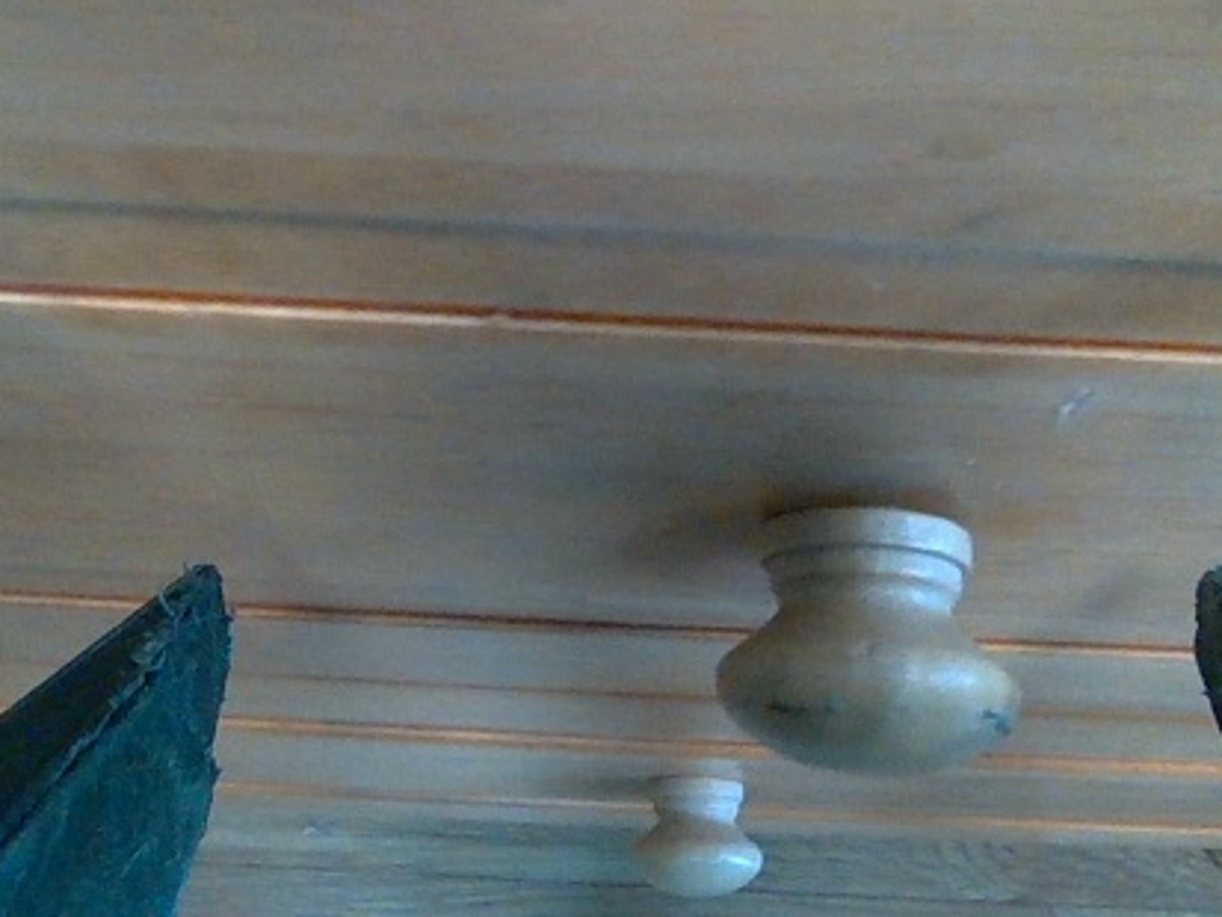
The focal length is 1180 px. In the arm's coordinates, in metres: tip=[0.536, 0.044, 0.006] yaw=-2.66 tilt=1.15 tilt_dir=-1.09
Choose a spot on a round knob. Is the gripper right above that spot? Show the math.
Round knob: at (862, 640)
Going straight down, the gripper lands at: (689, 597)
Error right in the picture ≈ 0.013 m
Error up in the picture ≈ -0.006 m
Picture right, in the arm's axes = (cos(yaw), sin(yaw)) = (cos(-2.66), sin(-2.66)) = (-0.886, -0.463)
Picture up, in the arm's axes = (-sin(yaw), cos(yaw)) = (0.463, -0.886)
Move = error right × picture right + error up × picture up = 0.013 × (-0.886, -0.463) + (-0.006) × (0.463, -0.886) = (-0.014, -0.001) m
Target = tip + move = (0.536, 0.044) + (-0.014, -0.001) = (0.522, 0.043) m
Distance to move = √((-0.014)² + (-0.001)²) = 0.014 m
Lined up (within 0.02 m)? 0.014 < 0.02, so yes
